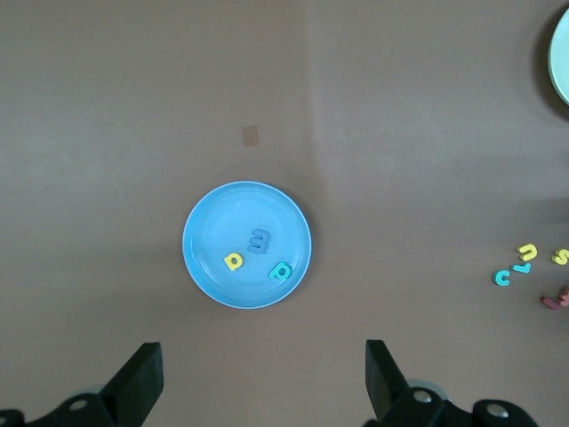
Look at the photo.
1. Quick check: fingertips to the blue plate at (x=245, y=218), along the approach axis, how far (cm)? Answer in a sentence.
The forward offset of the blue plate at (x=245, y=218) from the gripper's fingertips along the gripper's axis is 38.1 cm.
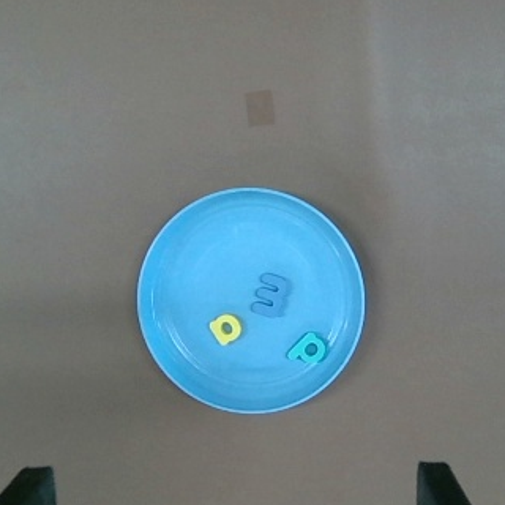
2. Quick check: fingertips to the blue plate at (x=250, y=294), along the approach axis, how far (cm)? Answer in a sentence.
The forward offset of the blue plate at (x=250, y=294) from the gripper's fingertips along the gripper's axis is 38.4 cm.
